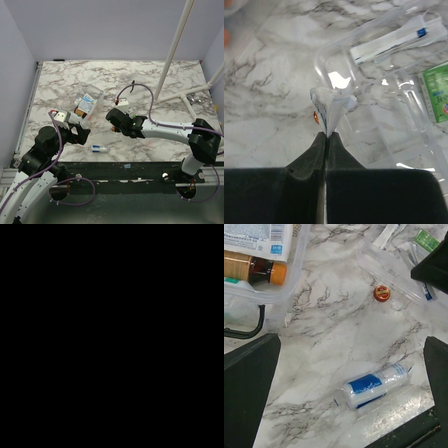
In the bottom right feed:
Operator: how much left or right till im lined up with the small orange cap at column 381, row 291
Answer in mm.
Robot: right 40 millimeters
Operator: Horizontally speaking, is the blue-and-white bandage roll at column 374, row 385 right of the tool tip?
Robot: yes
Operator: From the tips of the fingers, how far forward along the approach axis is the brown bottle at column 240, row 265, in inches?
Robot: 6.0 inches
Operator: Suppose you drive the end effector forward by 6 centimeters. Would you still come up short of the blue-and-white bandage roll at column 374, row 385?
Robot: no
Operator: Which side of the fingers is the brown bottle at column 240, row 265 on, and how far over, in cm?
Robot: left 13.7 centimeters
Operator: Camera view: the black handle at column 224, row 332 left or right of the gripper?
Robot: left
